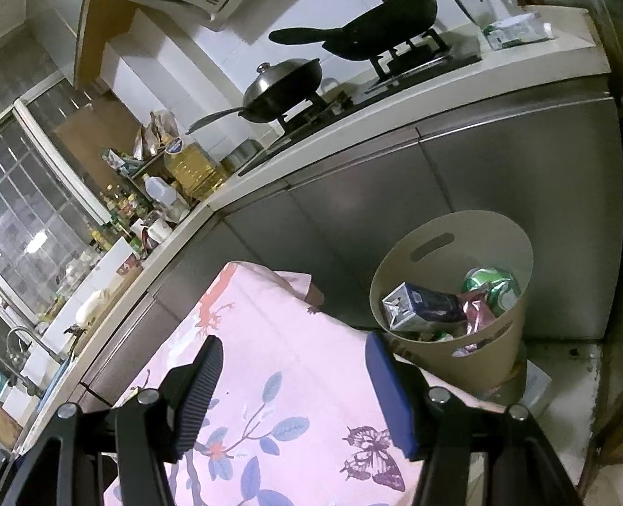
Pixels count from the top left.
What distance separates the crushed green can at (492, 286) from the camera? Answer: It's roughly 33 centimeters from the lens.
Quick check: how far is the dark carton at (424, 306) from pixel (227, 192)? Answer: They're about 72 centimeters apart.
How much distance separates the camera from the dark carton at (424, 306)? Answer: Somewhere near 31 centimeters.
Estimate the distance from the camera to pixel (465, 420). Answer: Somewhere near 6 centimeters.
Depth reading at pixel (297, 467)? Answer: 20 centimeters from the camera.
What is the depth value of pixel (339, 180)? Answer: Roughly 62 centimeters.
